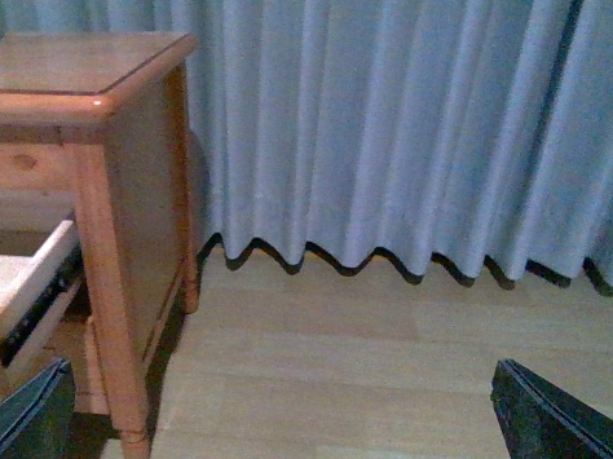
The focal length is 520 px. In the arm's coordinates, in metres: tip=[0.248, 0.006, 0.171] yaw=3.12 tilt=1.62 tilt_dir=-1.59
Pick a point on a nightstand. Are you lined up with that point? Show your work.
Nightstand: at (123, 204)
Spot straight below the gripper: below the picture
Gap right in the picture ≈ -0.129 m
Gap up in the picture ≈ 0.408 m
Picture right, in the arm's axes = (cos(yaw), sin(yaw)) = (cos(3.12), sin(3.12)) = (-1.000, 0.022)
Picture up, in the arm's axes = (-sin(yaw), cos(yaw)) = (-0.022, -1.000)
Move = gap right · picture right + gap up · picture up = -0.129 · (-1.000, 0.022) + 0.408 · (-0.022, -1.000) = (0.120, -0.411) m
Goal = tip + move = (0.248, 0.006) + (0.120, -0.411) = (0.368, -0.405) m
Distance to move = √(0.120² + (-0.411)²) = 0.428 m
Lined up (within 0.02 m)? 0.428 ≥ 0.02, so no
